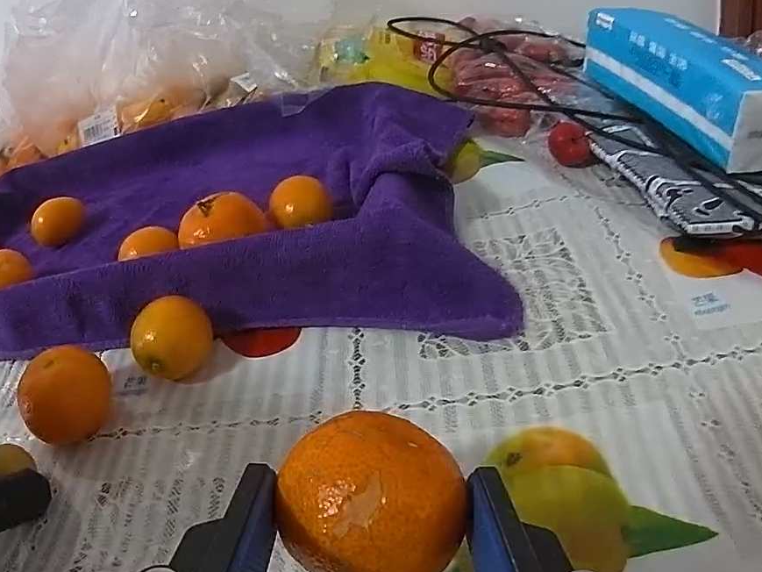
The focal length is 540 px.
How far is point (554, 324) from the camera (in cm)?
20.6
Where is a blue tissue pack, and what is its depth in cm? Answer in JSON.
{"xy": [744, 112], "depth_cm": 22.2}
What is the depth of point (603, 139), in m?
0.294
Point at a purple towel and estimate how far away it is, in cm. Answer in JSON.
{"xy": [393, 263], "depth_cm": 20.8}
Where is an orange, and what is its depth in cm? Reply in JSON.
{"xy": [368, 500], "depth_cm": 10.1}
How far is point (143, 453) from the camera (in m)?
0.189
